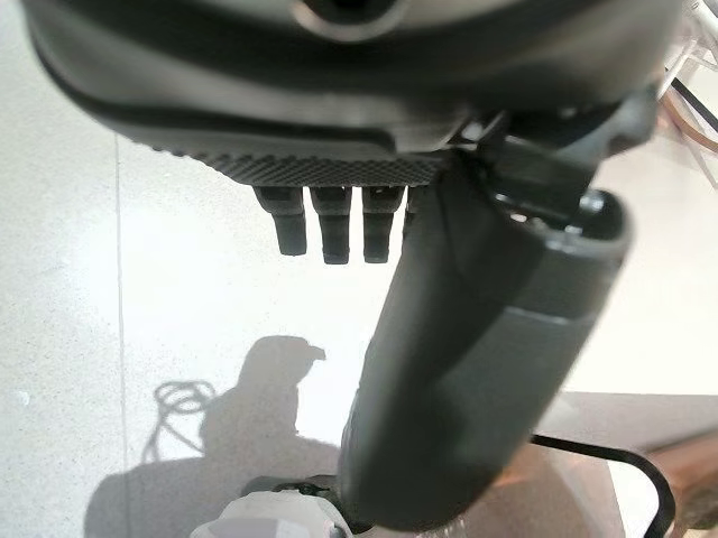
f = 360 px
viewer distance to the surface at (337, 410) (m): 0.547
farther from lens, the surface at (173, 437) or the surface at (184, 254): surface at (184, 254)
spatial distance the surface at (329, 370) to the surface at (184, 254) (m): 0.286
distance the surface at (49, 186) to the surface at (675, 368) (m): 1.342
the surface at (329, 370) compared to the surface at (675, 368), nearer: surface at (329, 370)
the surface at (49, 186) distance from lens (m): 0.545
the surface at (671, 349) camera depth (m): 0.919
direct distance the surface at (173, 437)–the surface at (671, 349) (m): 1.115
